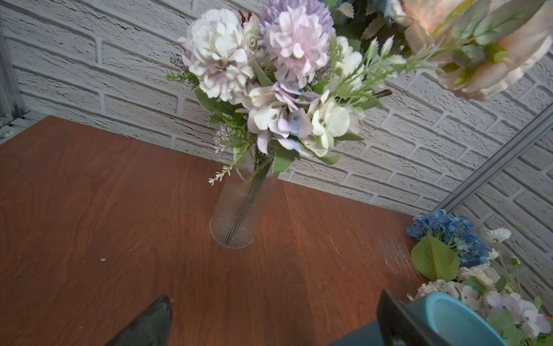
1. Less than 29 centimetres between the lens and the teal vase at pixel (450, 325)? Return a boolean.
True
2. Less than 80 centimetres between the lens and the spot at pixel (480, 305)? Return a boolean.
True
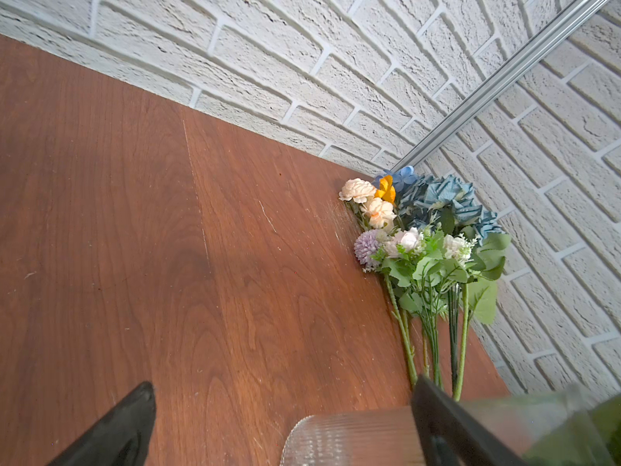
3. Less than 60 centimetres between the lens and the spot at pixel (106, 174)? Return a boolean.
True
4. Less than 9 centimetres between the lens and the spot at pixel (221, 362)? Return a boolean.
False
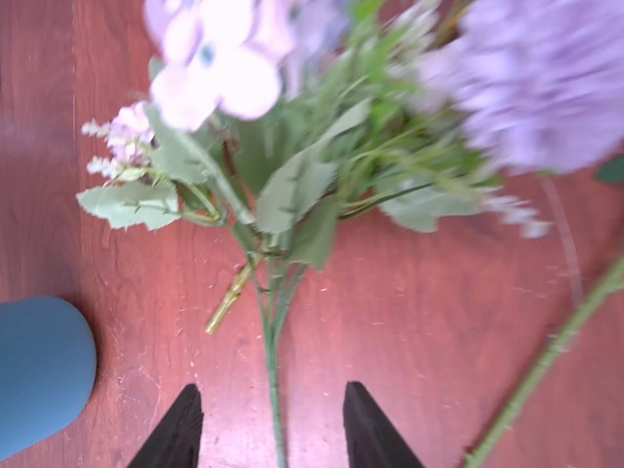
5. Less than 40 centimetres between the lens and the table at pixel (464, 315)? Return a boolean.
True
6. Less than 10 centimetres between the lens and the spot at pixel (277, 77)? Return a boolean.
True
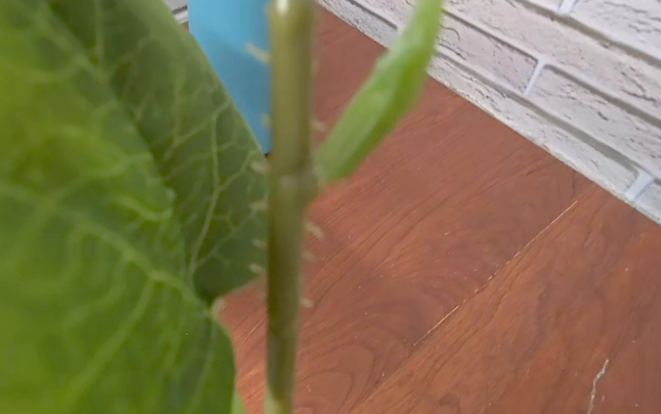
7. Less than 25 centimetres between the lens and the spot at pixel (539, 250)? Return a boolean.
False
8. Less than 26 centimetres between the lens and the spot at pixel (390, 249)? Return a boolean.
False
